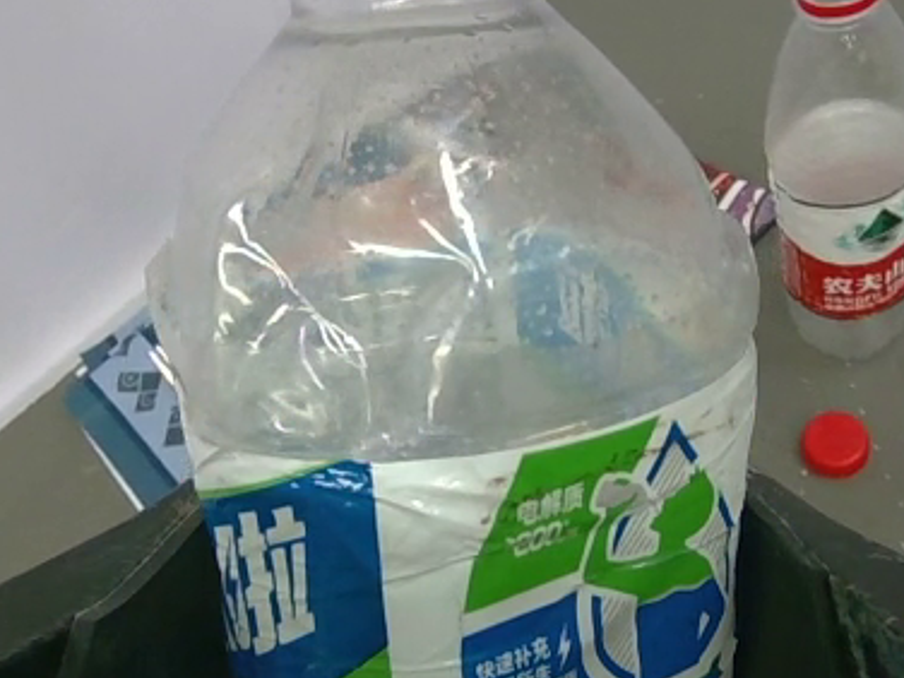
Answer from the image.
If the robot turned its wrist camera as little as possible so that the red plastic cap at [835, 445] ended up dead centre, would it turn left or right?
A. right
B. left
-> A.
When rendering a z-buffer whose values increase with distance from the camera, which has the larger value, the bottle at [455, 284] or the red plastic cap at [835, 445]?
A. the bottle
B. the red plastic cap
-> B.
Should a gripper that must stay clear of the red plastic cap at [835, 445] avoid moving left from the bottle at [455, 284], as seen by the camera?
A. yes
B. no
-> B.
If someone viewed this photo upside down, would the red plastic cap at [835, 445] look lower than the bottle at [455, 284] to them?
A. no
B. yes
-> A.
